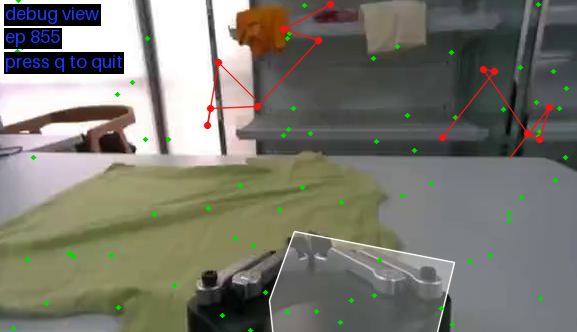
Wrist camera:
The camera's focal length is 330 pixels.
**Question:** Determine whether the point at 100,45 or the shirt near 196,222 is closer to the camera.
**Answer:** The shirt near 196,222

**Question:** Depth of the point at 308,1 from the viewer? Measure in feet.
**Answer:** 4.8 feet

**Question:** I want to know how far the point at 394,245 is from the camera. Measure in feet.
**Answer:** 1.2 feet

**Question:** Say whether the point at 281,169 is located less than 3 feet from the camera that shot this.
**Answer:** Yes

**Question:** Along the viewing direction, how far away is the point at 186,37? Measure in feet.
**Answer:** 6.0 feet

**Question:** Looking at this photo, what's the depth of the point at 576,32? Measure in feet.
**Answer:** 3.9 feet

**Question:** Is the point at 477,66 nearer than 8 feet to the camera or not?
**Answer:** Yes

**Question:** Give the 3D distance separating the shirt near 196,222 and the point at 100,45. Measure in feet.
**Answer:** 6.5 feet

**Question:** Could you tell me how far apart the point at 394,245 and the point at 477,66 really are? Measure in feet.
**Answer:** 3.9 feet

